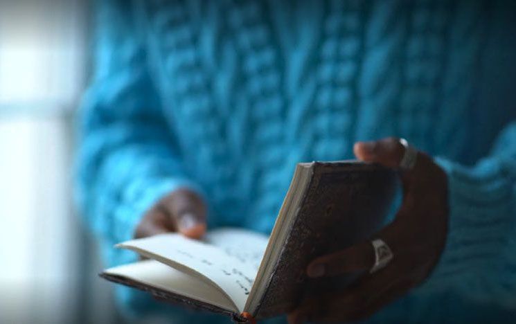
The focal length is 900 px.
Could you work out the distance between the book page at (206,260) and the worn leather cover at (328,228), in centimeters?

Straight line: 9.0 centimeters.

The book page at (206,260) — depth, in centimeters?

Close to 64.2 centimeters.

